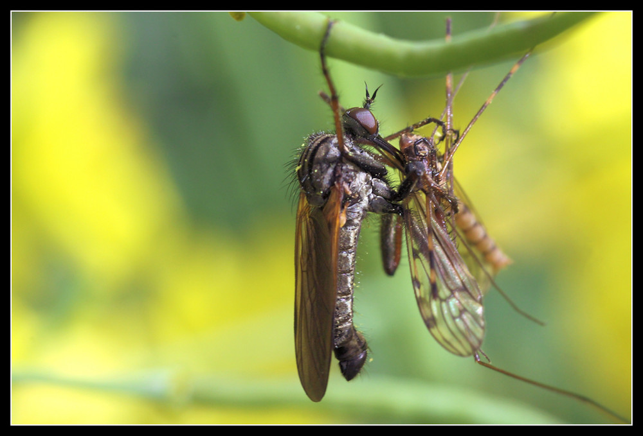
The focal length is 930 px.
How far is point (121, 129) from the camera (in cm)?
5.7
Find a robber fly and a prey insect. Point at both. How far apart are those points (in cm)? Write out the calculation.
Robber fly: at (333, 239), depth ≈ 4.4 cm
Prey insect: at (441, 235), depth ≈ 4.3 cm
Offset in the image plane ≈ 0.5 cm
Depth offset = 4.4 − 4.3 = 0.1 cm
Total distance = √(offset in the image plane² + depth offset²) = √(0.5² + 0.1²) = 0.5 cm
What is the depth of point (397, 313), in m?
0.05
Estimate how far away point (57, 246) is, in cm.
5.4
